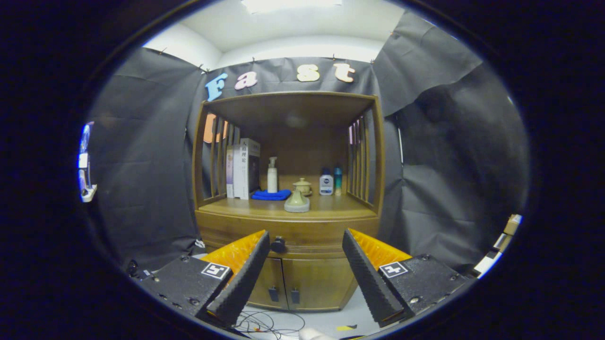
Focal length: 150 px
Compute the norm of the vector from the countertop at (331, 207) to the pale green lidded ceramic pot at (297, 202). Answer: 0.124m.
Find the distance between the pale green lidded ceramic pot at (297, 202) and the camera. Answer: 0.432m.
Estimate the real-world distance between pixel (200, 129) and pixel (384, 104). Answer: 1.138m.
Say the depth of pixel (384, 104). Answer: 0.913m.
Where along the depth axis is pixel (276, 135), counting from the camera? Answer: 0.721m.
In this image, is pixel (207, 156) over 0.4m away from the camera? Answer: Yes.
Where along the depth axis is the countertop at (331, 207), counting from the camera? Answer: 0.490m.
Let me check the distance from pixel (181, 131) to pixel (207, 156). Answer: 0.391m.
